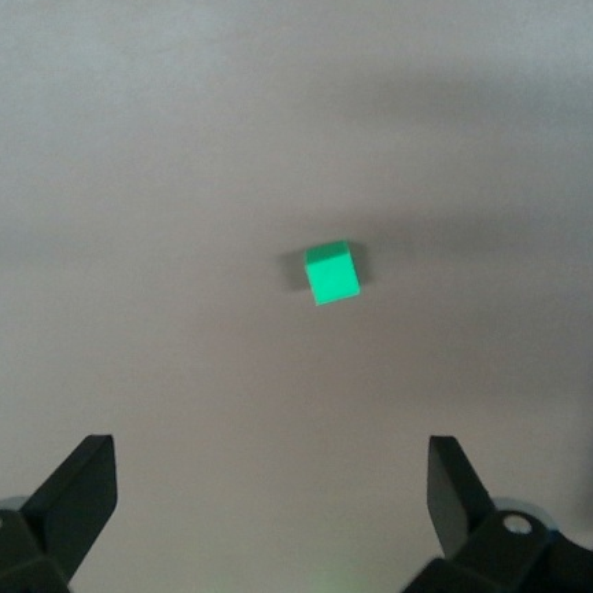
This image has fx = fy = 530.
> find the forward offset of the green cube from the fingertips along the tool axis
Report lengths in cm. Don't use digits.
twenty-five centimetres
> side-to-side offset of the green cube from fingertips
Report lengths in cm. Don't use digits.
three centimetres right
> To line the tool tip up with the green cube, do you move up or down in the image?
up
